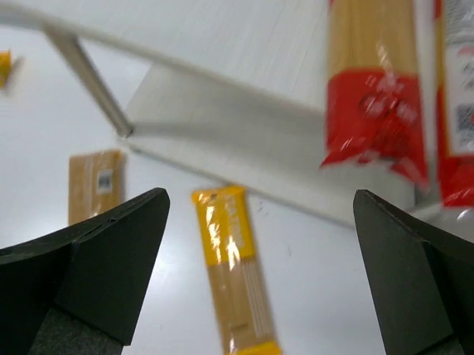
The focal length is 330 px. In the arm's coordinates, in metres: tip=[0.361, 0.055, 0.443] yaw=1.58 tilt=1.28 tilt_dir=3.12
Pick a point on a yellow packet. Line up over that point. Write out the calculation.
Yellow packet: at (234, 272)
Going straight down, the gripper lands at: (245, 265)
Offset right in the picture ≈ -0.017 m
Offset up in the picture ≈ -0.012 m
Picture right, in the arm's axes = (cos(yaw), sin(yaw)) = (cos(1.58), sin(1.58)) = (-0.009, 1.000)
Picture up, in the arm's axes = (-sin(yaw), cos(yaw)) = (-1.000, -0.009)
Move = offset right * picture right + offset up * picture up = -0.017 * (-0.009, 1.000) + (-0.012) * (-1.000, -0.009) = (0.012, -0.017) m
Target = tip + move = (0.361, 0.055) + (0.012, -0.017) = (0.373, 0.038) m
Length of the move = sqrt(0.012^2 + (-0.017)^2) = 0.021 m
Lined up already (within 0.02 m)? 0.021 >= 0.02, so no
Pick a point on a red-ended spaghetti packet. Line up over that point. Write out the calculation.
Red-ended spaghetti packet: at (374, 121)
Going straight down, the gripper lands at: (245, 265)
Offset right in the picture ≈ 0.080 m
Offset up in the picture ≈ 0.069 m
Picture right, in the arm's axes = (cos(yaw), sin(yaw)) = (cos(1.58), sin(1.58)) = (-0.009, 1.000)
Picture up, in the arm's axes = (-sin(yaw), cos(yaw)) = (-1.000, -0.009)
Move = offset right * picture right + offset up * picture up = 0.080 * (-0.009, 1.000) + 0.069 * (-1.000, -0.009) = (-0.070, 0.079) m
Target = tip + move = (0.361, 0.055) + (-0.070, 0.079) = (0.291, 0.134) m
Length of the move = sqrt((-0.070)^2 + 0.079^2) = 0.106 m
Lined up already (within 0.02 m)? 0.106 >= 0.02, so no
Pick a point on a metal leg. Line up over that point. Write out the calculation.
Metal leg: at (67, 44)
Going straight down, the gripper lands at: (245, 265)
Offset right in the picture ≈ -0.195 m
Offset up in the picture ≈ 0.191 m
Picture right, in the arm's axes = (cos(yaw), sin(yaw)) = (cos(1.58), sin(1.58)) = (-0.009, 1.000)
Picture up, in the arm's axes = (-sin(yaw), cos(yaw)) = (-1.000, -0.009)
Move = offset right * picture right + offset up * picture up = -0.195 * (-0.009, 1.000) + 0.191 * (-1.000, -0.009) = (-0.189, -0.197) m
Target = tip + move = (0.361, 0.055) + (-0.189, -0.197) = (0.172, -0.142) m
Length of the move = sqrt((-0.189)^2 + (-0.197)^2) = 0.273 m
Lined up already (within 0.02 m)? 0.273 >= 0.02, so no
